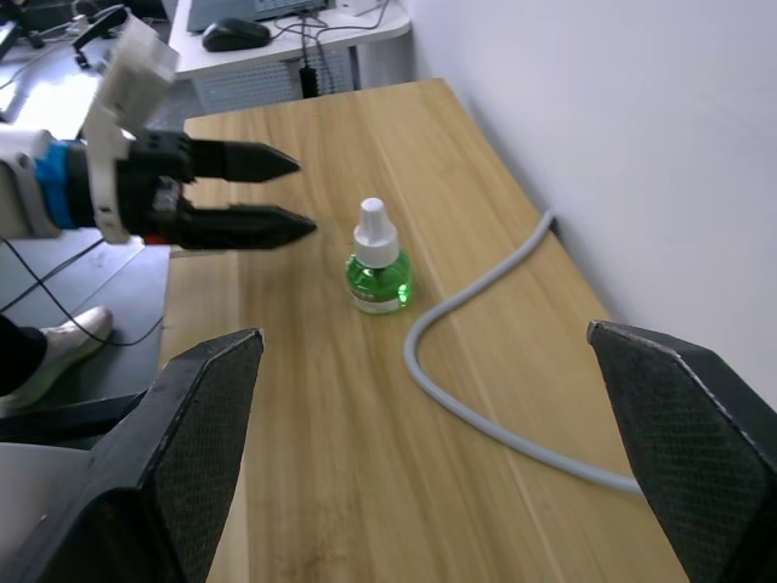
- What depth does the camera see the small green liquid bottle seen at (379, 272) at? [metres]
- It's 0.298m away.
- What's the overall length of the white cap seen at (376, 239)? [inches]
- My estimate is 1.7in.
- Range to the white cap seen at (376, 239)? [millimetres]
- I'd say 287mm.
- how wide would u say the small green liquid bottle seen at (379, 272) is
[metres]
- roughly 0.034m
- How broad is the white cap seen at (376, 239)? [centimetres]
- Roughly 2.5cm.
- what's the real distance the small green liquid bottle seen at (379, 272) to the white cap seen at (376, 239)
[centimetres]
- 2.2cm
